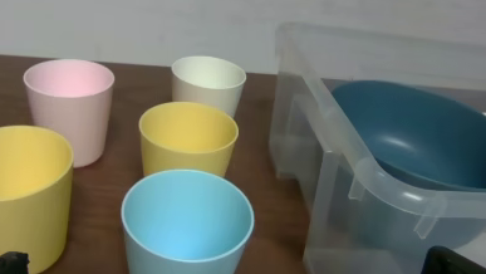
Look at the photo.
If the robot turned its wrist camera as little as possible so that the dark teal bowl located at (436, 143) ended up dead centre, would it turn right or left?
right
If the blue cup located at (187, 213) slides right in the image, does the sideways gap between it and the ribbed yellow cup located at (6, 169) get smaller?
no
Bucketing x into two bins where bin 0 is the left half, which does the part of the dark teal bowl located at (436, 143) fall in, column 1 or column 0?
column 1
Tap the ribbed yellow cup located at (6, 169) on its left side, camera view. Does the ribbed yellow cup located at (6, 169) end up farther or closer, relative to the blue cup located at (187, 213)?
closer
